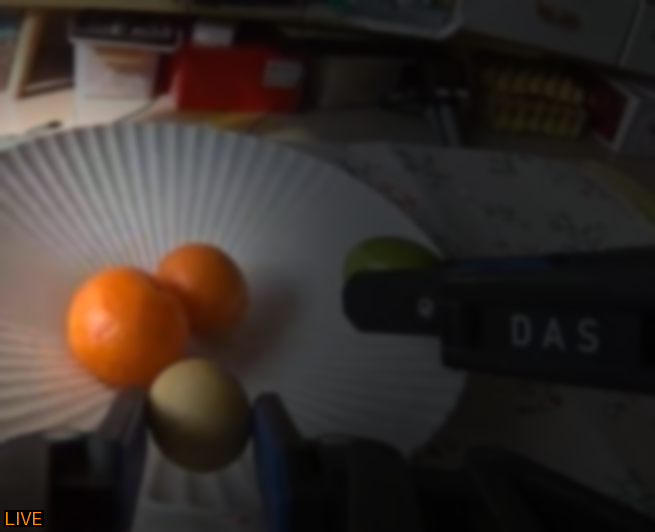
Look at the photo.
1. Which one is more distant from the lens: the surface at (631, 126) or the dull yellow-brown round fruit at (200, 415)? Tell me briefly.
The surface at (631, 126).
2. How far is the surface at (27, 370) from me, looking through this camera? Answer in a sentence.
That's 204 millimeters.
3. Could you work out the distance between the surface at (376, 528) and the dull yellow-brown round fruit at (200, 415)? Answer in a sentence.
They're about 63 millimeters apart.
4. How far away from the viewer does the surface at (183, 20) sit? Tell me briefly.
Maybe 1086 millimeters.
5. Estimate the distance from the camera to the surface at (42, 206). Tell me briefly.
Depth: 266 millimeters.
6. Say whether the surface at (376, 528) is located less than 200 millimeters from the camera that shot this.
yes
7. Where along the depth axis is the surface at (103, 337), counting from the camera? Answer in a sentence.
The surface at (103, 337) sits about 211 millimeters away.
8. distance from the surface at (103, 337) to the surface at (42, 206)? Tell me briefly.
roughly 86 millimeters
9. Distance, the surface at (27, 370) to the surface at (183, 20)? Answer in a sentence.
My estimate is 998 millimeters.
